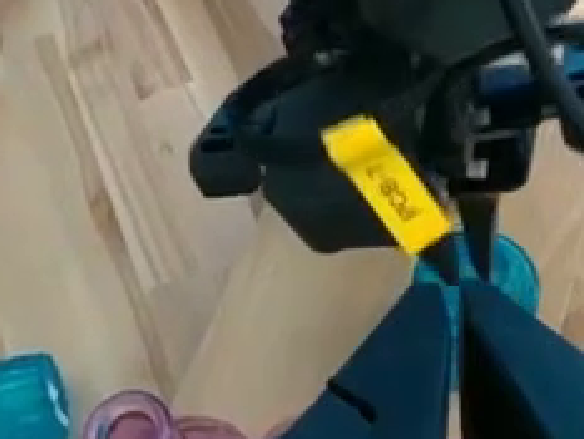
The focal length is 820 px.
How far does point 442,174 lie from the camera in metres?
0.245

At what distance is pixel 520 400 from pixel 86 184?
561 mm

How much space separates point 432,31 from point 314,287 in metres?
0.322

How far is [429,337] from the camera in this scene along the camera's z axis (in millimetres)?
84

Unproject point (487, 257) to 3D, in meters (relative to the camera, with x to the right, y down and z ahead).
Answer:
(0.081, 0.015, 0.331)

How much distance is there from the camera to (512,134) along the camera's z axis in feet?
0.915

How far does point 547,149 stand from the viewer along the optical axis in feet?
1.713

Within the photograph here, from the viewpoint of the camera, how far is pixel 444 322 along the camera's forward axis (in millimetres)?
90

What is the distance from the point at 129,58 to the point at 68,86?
5.1 cm

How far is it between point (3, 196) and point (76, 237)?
0.068 metres

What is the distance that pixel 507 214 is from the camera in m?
0.505

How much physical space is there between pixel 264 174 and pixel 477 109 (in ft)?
0.258

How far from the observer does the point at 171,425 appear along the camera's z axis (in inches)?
12.92

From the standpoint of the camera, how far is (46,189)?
607mm

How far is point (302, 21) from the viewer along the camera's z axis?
267 millimetres

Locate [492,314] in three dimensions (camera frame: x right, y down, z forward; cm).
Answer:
(2.3, 1.1, 9.1)

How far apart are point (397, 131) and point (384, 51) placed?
36mm

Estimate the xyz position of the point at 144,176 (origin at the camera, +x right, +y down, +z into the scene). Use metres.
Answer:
(-0.105, -0.032, 0.603)
